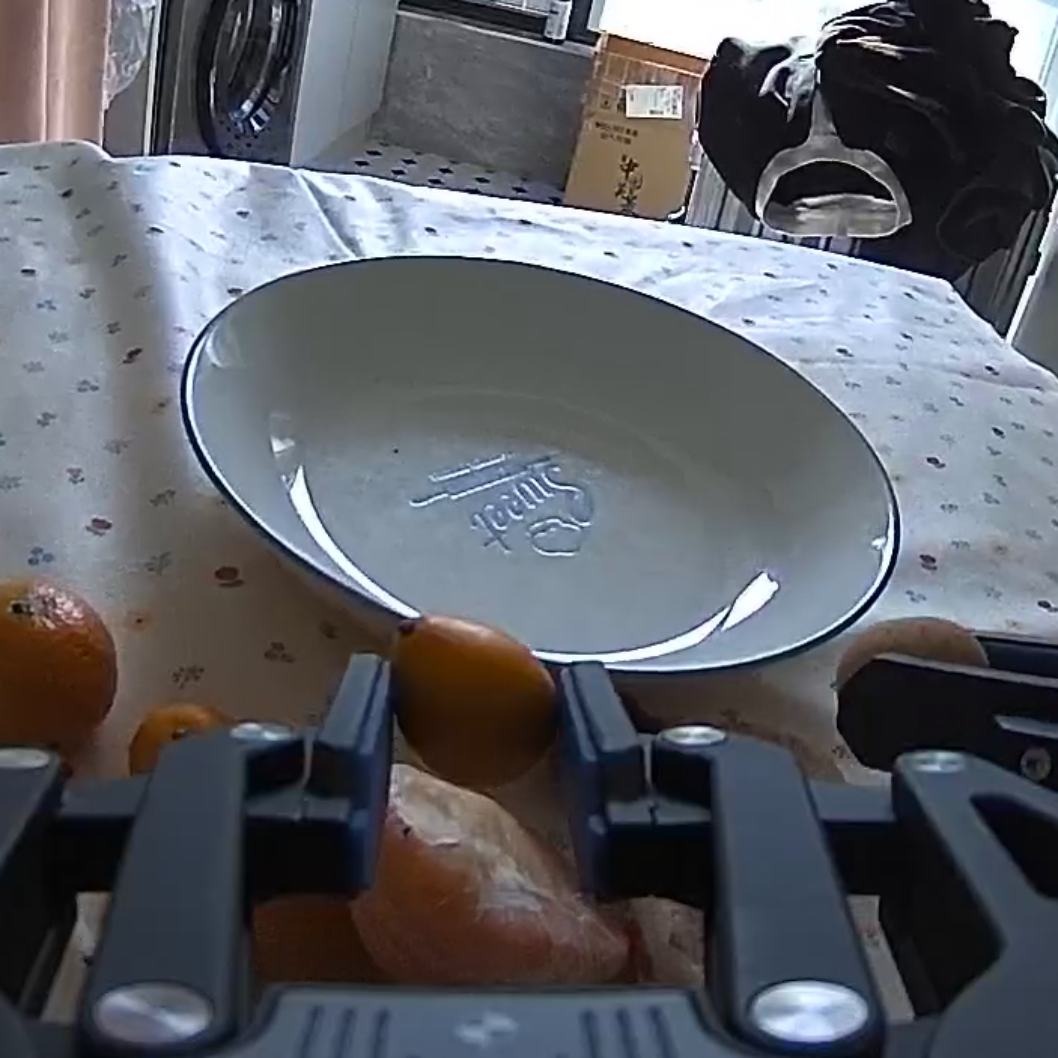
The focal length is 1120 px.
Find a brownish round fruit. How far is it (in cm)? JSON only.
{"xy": [29, 655], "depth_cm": 21.2}
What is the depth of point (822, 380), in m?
0.459
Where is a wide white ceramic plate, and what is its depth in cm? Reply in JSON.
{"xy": [556, 458], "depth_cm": 35.6}
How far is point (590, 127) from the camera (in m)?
2.518
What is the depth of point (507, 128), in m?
2.835
